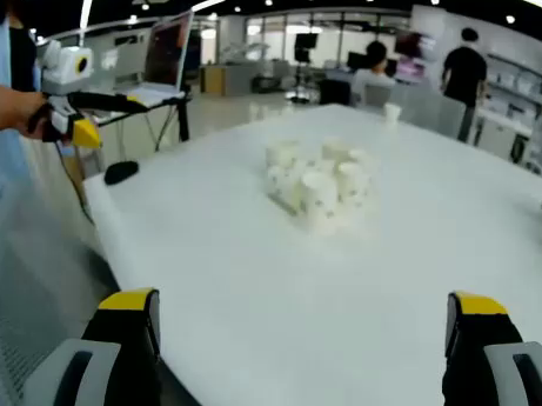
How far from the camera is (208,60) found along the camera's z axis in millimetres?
5526

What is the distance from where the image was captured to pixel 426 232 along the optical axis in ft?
1.232

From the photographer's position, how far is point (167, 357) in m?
0.214

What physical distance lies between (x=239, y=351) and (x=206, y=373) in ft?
0.146

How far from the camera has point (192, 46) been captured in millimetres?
5159

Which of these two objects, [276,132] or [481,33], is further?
[481,33]

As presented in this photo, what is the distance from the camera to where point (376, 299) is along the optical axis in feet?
0.903

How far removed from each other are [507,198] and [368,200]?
455mm

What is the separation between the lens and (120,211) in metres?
0.426

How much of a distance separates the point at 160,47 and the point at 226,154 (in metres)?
0.450

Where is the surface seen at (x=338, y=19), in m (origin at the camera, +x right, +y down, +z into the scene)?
(1.494, -4.394, 4.623)

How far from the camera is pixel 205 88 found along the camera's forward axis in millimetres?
5219

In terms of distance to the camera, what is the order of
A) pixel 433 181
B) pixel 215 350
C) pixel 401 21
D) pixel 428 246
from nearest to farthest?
pixel 215 350 < pixel 428 246 < pixel 433 181 < pixel 401 21

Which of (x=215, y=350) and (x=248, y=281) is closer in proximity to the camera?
(x=215, y=350)

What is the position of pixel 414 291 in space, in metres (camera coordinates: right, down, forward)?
(0.187, 0.123, 0.278)

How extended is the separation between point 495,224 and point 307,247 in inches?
16.79

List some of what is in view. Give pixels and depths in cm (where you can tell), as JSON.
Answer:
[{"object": "mesh chair", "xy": [28, 287]}, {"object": "single cup", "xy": [390, 113], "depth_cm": 89.8}]

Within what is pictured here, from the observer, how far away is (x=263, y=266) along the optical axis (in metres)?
0.331
